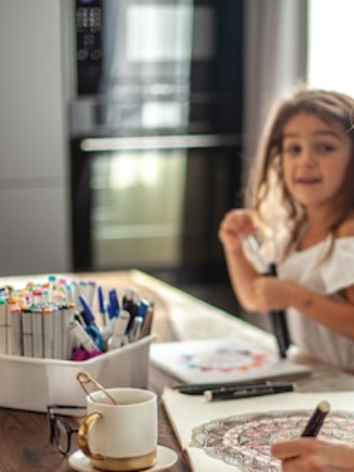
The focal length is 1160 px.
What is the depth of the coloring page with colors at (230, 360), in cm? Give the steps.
Edges: (151, 347), (309, 371)
Physical size across the line of sight ≈ 27.4 cm
Size in the image = √((309 − 151)² + (371 − 347)²) = 160 px
Depth = focal length × physical size / size in the image = 1160 × 27.4 / 160 = 198.7 cm
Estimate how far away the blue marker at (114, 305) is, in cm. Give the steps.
Edges: (111, 289), (115, 317)
Physical size across the line of sight ≈ 4.6 cm
Size in the image = √((115 − 111)² + (317 − 289)²) = 28 px
Depth = focal length × physical size / size in the image = 1160 × 4.6 / 28 = 190.6 cm
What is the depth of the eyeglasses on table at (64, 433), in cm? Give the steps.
Edges: (58, 406), (65, 456)
Physical size across the line of sight ≈ 6.7 cm
Size in the image = √((65 − 58)² + (456 − 406)²) = 50 px
Depth = focal length × physical size / size in the image = 1160 × 6.7 / 50 = 155.4 cm
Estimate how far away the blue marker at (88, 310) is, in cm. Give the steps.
Edges: (78, 294), (94, 325)
Physical size across the line of sight ≈ 5.2 cm
Size in the image = √((94 − 78)² + (325 − 294)²) = 35 px
Depth = focal length × physical size / size in the image = 1160 × 5.2 / 35 = 172.3 cm
